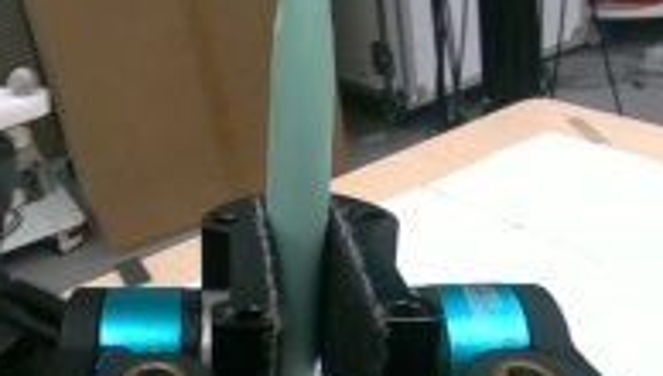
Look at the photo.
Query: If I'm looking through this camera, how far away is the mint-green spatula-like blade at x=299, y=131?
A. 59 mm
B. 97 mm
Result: B.
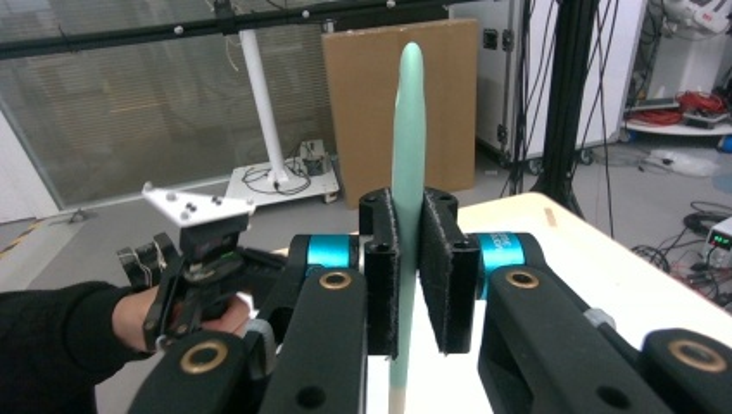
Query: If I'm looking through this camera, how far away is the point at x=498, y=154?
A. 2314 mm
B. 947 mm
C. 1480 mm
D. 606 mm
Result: A.
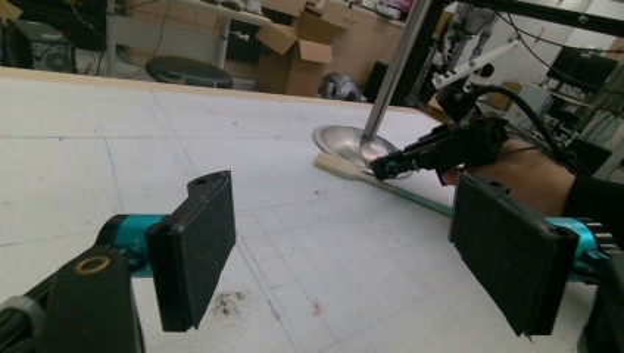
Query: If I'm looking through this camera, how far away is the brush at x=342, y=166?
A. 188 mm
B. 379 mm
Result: B.
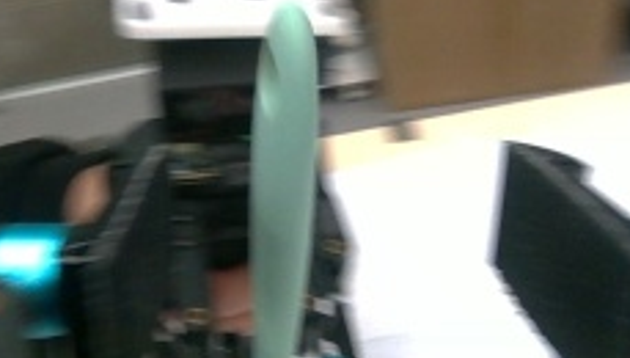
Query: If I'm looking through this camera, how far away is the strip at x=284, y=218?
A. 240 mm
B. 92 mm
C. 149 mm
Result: B.
